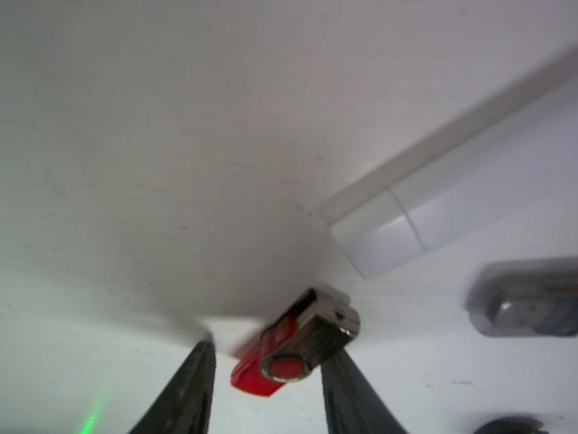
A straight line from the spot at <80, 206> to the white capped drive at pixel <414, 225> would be 8.4 centimetres long.
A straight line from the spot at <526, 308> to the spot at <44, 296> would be 15.4 centimetres long.
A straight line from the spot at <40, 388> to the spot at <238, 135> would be 16.6 centimetres long.
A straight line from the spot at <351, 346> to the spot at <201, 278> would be 6.3 centimetres long.
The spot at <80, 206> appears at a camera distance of 6.1 centimetres.
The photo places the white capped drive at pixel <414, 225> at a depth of 5.8 centimetres.
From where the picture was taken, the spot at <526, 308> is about 7.5 centimetres away.
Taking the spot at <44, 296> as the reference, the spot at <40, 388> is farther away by 3.6 centimetres.
